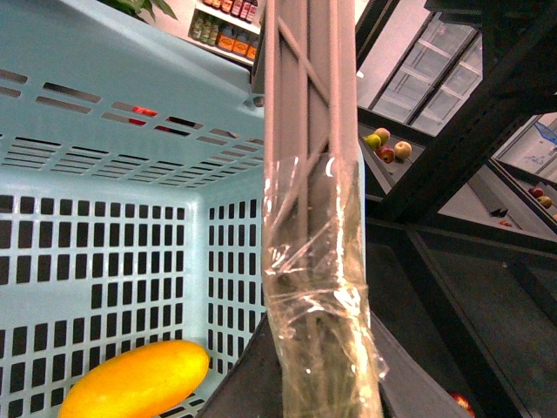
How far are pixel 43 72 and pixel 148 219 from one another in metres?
0.225

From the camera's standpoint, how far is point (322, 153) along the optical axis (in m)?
0.070

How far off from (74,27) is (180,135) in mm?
92

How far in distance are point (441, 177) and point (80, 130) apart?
871 mm

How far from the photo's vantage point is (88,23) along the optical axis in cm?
11.5

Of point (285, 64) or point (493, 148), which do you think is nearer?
point (285, 64)

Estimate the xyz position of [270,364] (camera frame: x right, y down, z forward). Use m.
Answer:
(-0.002, 0.030, 0.068)

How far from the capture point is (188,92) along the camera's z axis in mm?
152

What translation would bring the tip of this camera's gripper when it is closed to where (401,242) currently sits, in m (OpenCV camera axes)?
(0.338, 0.063, 0.878)

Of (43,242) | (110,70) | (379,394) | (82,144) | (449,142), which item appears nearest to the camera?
(379,394)

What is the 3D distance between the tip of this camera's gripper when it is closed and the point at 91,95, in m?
0.131

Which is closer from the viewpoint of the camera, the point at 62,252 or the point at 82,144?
the point at 82,144

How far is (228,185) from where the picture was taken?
0.339 m

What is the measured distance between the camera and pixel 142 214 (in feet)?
1.119

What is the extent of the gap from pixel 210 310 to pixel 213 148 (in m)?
0.191

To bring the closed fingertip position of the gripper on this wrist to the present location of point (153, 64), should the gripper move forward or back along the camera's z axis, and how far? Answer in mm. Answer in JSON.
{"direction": "forward", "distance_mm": 32}

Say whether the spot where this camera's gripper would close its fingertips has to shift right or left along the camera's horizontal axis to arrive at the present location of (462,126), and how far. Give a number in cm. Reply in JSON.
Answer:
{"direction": "right", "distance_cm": 40.8}

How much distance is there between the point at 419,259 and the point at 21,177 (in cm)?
88.7

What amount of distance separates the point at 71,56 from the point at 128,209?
228mm

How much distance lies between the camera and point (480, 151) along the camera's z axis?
815 mm

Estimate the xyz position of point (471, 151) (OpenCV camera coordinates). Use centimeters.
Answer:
(46.0, -14.9, 82.2)

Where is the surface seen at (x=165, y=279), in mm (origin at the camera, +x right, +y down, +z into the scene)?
(-109, 64, 337)

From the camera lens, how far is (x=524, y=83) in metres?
0.666

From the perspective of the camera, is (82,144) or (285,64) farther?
(82,144)

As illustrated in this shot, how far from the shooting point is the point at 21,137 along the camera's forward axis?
196 millimetres

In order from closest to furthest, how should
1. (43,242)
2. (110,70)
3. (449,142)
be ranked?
(110,70) → (43,242) → (449,142)

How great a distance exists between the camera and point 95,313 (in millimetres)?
298
